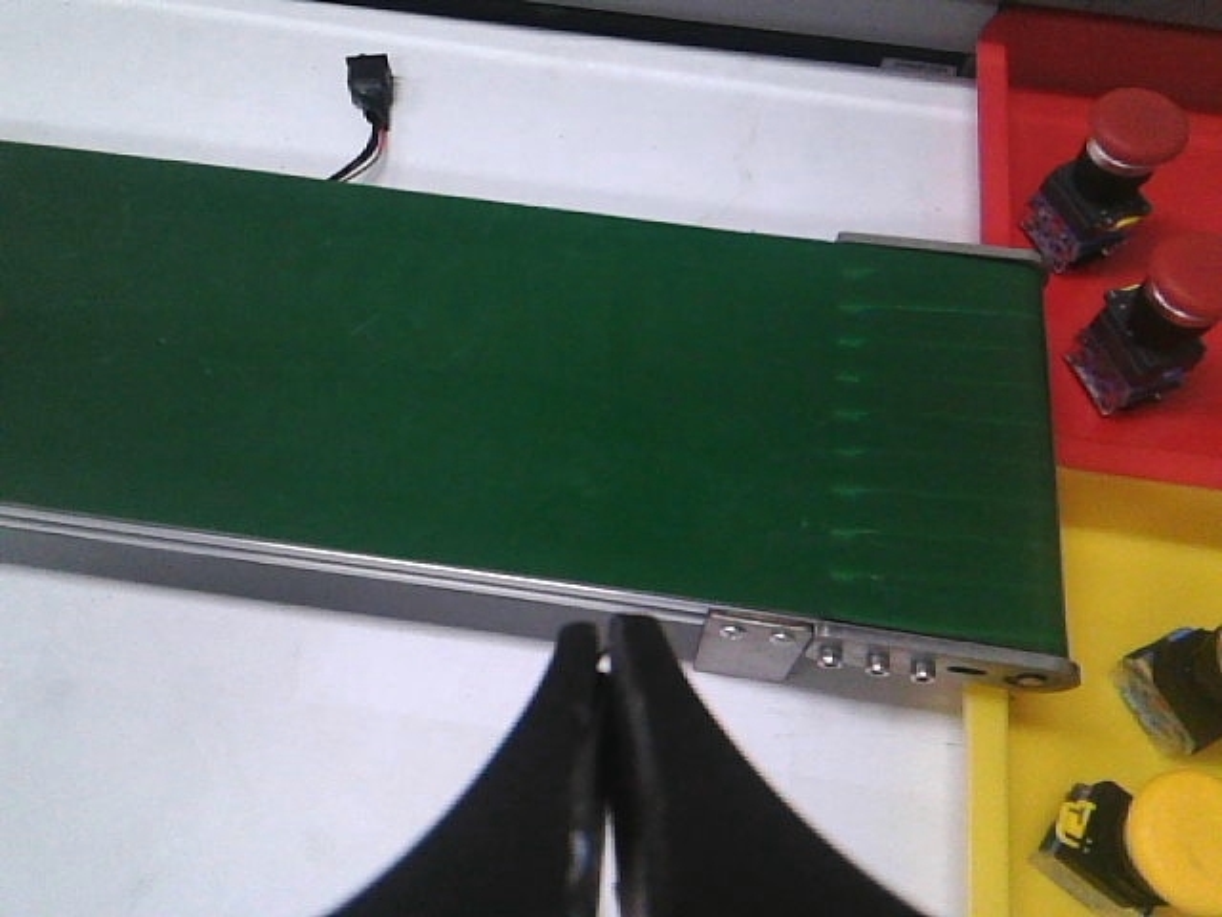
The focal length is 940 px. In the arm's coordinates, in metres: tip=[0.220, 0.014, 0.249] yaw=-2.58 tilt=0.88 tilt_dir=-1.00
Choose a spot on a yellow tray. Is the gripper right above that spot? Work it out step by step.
Yellow tray: pixel (1108, 575)
Spot straight below the gripper: (639, 851)
Offset right in the picture ≈ 0.184 m
Offset up in the picture ≈ 0.101 m
Picture right, in the arm's axes = (cos(yaw), sin(yaw)) = (cos(-2.58), sin(-2.58)) = (-0.846, -0.533)
Picture up, in the arm's axes = (-sin(yaw), cos(yaw)) = (0.533, -0.846)
Move = offset right · picture right + offset up · picture up = 0.184 · (-0.846, -0.533) + 0.101 · (0.533, -0.846) = (-0.102, -0.184) m
Target = tip + move = (0.220, 0.014) + (-0.102, -0.184) = (0.118, -0.170) m
Distance to move = √((-0.102)² + (-0.184)²) = 0.210 m
Lined up (within 0.02 m)? 0.210 ≥ 0.02, so no
